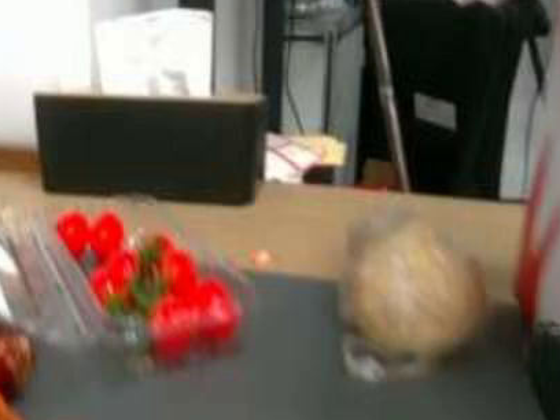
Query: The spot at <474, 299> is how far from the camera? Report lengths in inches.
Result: 16.4 inches
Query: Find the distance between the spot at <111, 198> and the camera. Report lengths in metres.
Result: 0.686 metres
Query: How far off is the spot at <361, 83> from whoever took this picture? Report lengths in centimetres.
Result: 274.9 centimetres
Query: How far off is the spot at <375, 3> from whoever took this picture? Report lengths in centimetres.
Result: 255.0 centimetres
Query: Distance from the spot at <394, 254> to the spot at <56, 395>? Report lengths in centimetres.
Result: 20.9 centimetres
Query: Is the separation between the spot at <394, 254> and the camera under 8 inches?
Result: no
